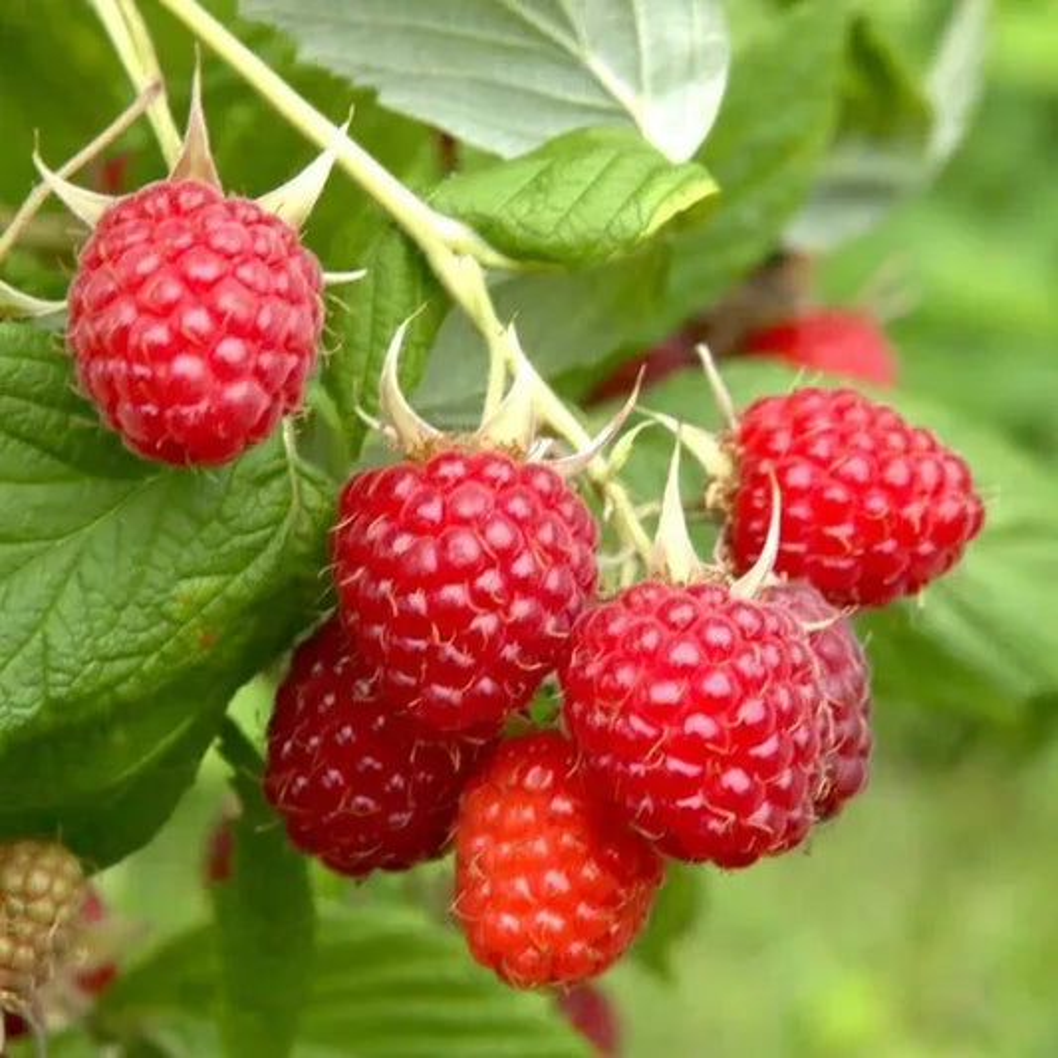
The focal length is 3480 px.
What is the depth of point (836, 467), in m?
0.27
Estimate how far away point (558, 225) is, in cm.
26.5
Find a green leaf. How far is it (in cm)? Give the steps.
Location: (263, 920)
Opposite edges: (231, 725), (266, 1055)
Size in the image = sqrt((266 - 231)^2 + (1055 - 725)^2) = 332 px
True size: about 2.8 cm
Distance from the camera = focal length * true size / size in the image = 3480 * 2.8 / 332 = 29.3 cm
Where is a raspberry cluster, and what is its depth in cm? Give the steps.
Location: (628, 669)
Opposite edges: (288, 818), (979, 503)
Size in the image = sqrt((979 - 288)^2 + (818 - 503)^2) = 759 px
True size: about 5.5 cm
Distance from the camera = focal length * true size / size in the image = 3480 * 5.5 / 759 = 25.2 cm
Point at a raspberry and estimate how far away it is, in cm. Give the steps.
Location: (461, 580)
Opposite edges: (447, 729), (475, 451)
Size in the image = sqrt((475 - 447)^2 + (729 - 451)^2) = 279 px
True size: about 2.0 cm
Distance from the camera = focal length * true size / size in the image = 3480 * 2.0 / 279 = 24.9 cm
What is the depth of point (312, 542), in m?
0.26
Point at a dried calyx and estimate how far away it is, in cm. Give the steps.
Location: (195, 171)
Opposite edges: (0, 282), (334, 155)
Size in the image = sqrt((334 - 0)^2 + (282 - 155)^2) = 357 px
True size: about 2.6 cm
Distance from the camera = focal length * true size / size in the image = 3480 * 2.6 / 357 = 25.3 cm
